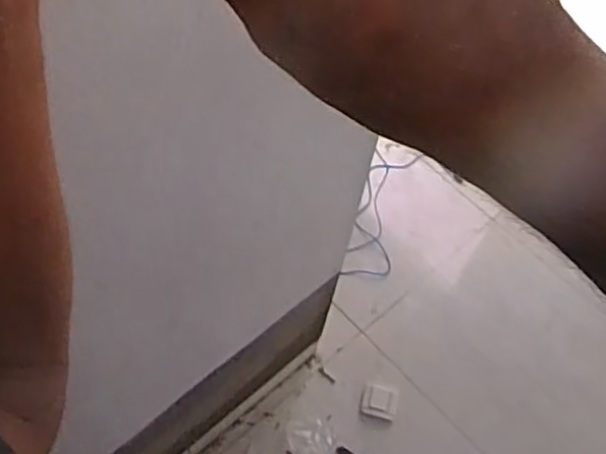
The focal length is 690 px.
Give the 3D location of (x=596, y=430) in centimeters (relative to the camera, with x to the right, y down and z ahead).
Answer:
(60.3, 41.8, 145.2)

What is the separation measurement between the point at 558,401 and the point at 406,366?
37.4 centimetres

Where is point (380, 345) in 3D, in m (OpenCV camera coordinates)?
(0.202, 0.310, 1.813)

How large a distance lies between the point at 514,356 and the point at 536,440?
0.614 feet

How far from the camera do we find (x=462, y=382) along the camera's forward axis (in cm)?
169.4

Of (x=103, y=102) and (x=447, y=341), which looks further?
(x=447, y=341)

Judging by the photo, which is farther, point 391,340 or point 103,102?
point 391,340

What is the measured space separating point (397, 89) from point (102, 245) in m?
0.44

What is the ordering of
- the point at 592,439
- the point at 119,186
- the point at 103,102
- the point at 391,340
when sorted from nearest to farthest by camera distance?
1. the point at 103,102
2. the point at 119,186
3. the point at 592,439
4. the point at 391,340

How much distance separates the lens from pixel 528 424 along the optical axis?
1587 mm

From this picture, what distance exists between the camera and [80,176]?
54.3cm

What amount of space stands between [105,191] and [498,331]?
1.26 metres

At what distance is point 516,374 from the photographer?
1.60m

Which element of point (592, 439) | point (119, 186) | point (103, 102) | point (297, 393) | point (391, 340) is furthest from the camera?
point (391, 340)

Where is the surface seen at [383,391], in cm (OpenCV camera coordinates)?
(19.0, 39.0, 164.4)

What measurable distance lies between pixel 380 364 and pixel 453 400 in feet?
0.64

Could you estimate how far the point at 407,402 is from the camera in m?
1.75

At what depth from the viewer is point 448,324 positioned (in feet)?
5.64

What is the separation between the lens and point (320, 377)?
66.06 inches

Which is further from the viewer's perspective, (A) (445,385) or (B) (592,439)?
(A) (445,385)

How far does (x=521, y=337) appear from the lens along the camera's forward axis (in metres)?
1.58

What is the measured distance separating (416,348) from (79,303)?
4.195 ft

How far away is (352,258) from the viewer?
1.84m
